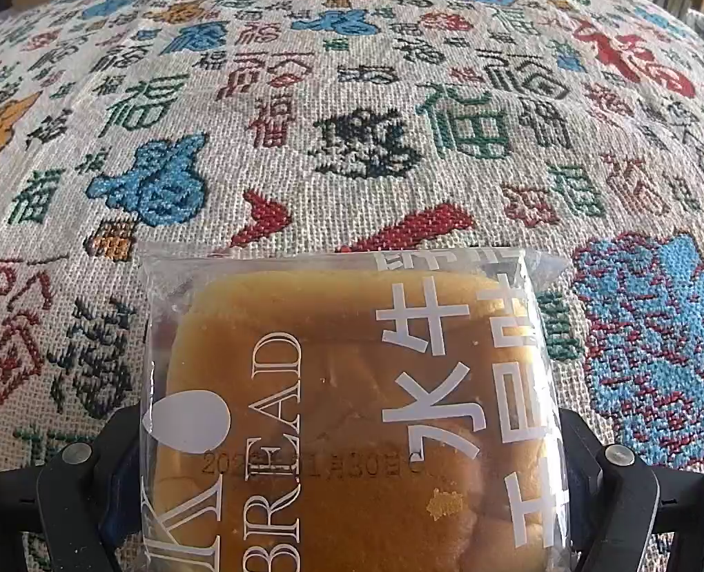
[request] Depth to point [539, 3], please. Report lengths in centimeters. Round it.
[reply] It's roughly 31 centimeters from the lens.
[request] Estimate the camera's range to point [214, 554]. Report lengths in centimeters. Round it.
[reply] About 6 centimeters from the camera.
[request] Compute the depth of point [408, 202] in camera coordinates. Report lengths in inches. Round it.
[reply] Depth: 6 inches.
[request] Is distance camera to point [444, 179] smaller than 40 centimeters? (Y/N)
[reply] Y
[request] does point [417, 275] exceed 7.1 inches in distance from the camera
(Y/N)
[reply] N
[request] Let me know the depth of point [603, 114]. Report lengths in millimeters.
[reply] Approximately 196 millimeters.
